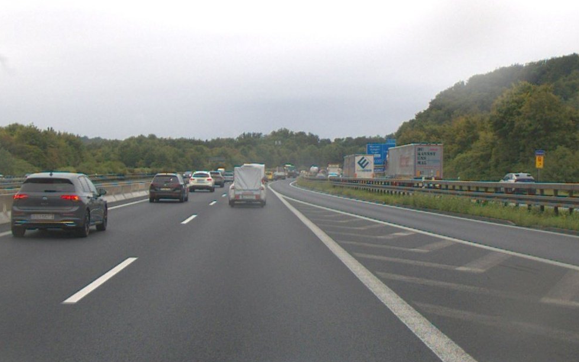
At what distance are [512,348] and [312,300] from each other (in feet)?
10.8

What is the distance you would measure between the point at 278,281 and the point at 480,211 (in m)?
24.7

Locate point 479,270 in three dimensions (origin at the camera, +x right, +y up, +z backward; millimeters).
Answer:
(3072, -1377, -15430)

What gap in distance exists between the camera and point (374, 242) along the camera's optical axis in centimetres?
2167

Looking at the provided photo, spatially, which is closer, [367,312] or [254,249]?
[367,312]

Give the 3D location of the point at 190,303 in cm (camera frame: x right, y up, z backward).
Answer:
(-117, -138, -1127)

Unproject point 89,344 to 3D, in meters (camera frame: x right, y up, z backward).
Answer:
(-1.79, -1.40, -8.55)

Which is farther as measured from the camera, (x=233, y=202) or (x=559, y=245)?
(x=233, y=202)

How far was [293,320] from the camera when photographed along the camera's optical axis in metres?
10.0

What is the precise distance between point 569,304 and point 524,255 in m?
7.21

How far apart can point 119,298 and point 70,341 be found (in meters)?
3.08

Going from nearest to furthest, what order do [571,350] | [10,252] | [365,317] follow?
[571,350] < [365,317] < [10,252]

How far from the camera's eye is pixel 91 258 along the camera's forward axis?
17.2 metres

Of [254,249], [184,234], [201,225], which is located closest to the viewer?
[254,249]

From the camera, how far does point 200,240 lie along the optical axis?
21.8 meters

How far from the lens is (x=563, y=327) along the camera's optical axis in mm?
9783

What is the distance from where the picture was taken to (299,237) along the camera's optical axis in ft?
76.6

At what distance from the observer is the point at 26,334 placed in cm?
898

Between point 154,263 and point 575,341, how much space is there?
352 inches

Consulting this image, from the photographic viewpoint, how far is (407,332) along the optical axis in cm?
933

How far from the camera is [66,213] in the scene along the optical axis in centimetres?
2095

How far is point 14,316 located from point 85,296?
70.8 inches

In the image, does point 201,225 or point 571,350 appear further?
point 201,225
